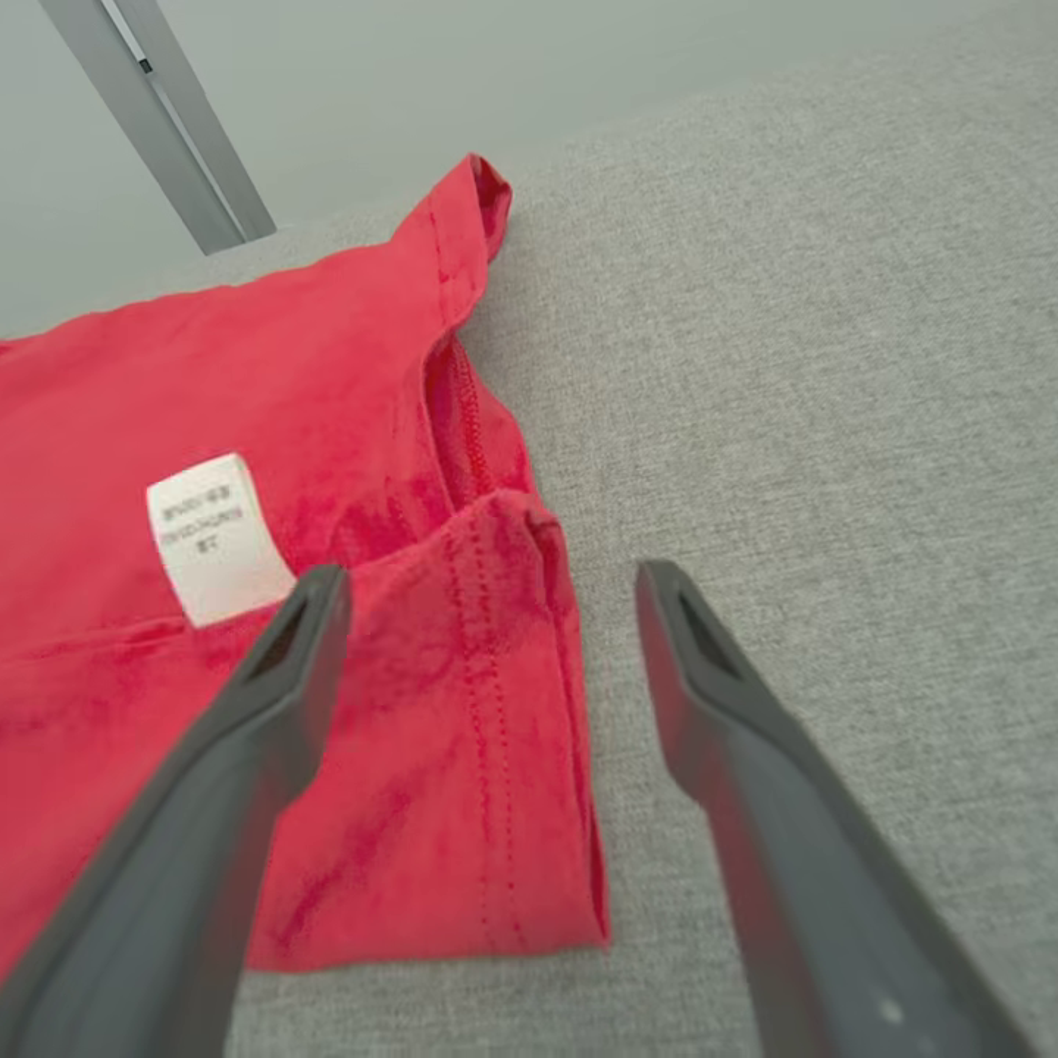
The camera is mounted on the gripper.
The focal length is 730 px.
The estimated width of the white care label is 23 mm.
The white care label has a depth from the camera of 150 mm.
